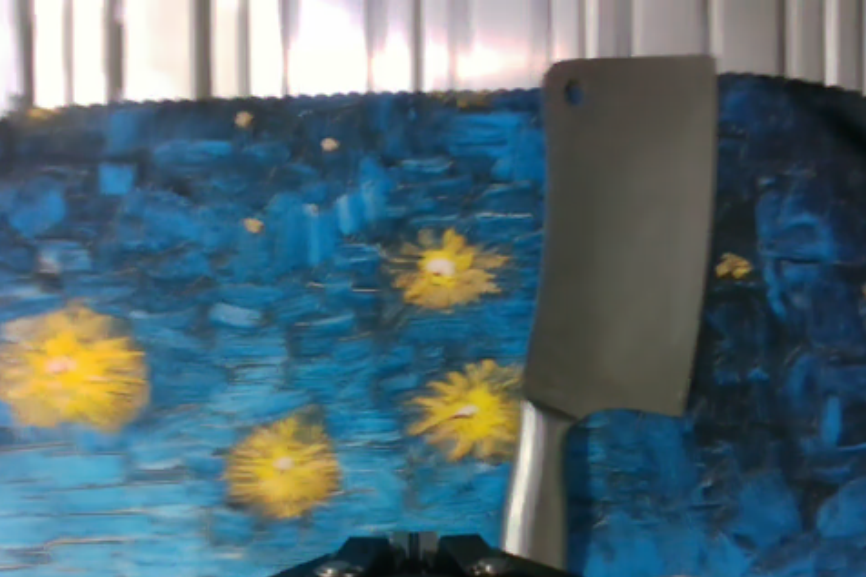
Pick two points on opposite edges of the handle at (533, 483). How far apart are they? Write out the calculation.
Actual size ≈ 2.4 cm
Opposite edges: (511, 481), (564, 487)
Apparent size = √((564 − 511)² + (487 − 481)²) = 53 px
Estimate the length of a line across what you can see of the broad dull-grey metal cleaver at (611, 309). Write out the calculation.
Actual size ≈ 8.0 cm
Opposite edges: (538, 303), (699, 318)
Apparent size = √((699 − 538)² + (318 − 303)²) = 162 px
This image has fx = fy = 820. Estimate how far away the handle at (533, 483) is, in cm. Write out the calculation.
Depth = focal length × actual size / apparent size = 820 × 2.4 / 53 = 37.1 cm
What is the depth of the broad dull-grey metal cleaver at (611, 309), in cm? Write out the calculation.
Depth = focal length × actual size / apparent size = 820 × 8.0 / 162 = 40.5 cm
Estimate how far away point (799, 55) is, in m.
0.406
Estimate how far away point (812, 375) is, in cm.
40.6
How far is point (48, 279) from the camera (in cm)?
37.8
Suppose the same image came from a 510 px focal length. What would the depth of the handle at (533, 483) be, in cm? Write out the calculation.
Depth = focal length × actual size / apparent size = 510 × 2.4 / 53 = 23.1 cm
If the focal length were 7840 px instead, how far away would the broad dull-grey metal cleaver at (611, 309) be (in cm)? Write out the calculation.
Depth = focal length × actual size / apparent size = 7840 × 8.0 / 162 = 387.2 cm
